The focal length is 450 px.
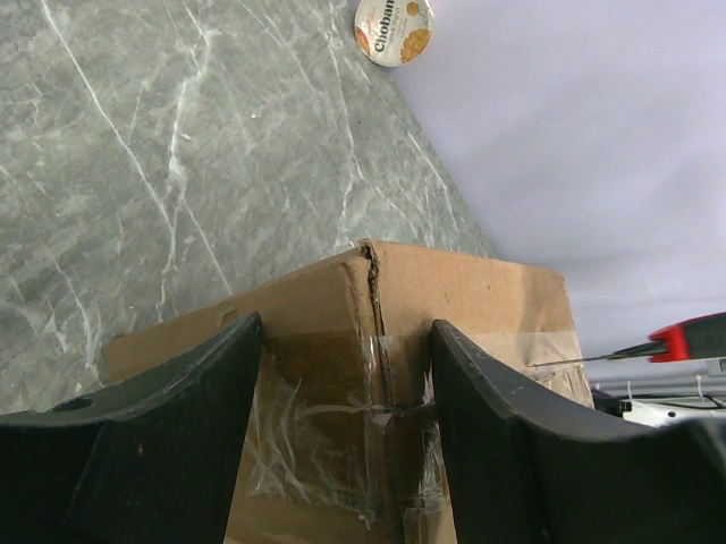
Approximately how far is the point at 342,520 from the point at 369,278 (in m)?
0.068

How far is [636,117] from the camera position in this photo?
549mm

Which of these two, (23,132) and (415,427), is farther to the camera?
(23,132)

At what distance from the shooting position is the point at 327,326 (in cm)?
12.9

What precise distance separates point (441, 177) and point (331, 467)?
56.0 centimetres

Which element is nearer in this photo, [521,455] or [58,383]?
[521,455]

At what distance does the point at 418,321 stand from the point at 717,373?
858 mm

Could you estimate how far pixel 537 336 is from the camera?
0.658ft

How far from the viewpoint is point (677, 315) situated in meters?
0.714

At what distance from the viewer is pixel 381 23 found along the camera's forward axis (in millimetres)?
543

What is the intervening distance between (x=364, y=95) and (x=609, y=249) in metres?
0.445

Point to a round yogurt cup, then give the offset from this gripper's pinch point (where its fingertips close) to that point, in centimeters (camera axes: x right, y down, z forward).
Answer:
(395, 16), offset (4.7, -33.3, 38.8)

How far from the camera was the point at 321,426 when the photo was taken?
0.129 metres

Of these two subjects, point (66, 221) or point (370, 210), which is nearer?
point (66, 221)

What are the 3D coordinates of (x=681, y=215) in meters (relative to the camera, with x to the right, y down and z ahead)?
(0.442, -0.082, 0.607)

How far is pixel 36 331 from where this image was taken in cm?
24.6

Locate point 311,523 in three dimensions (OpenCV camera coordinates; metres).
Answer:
(-0.015, 0.074, 0.132)

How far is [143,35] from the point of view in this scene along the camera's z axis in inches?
13.22
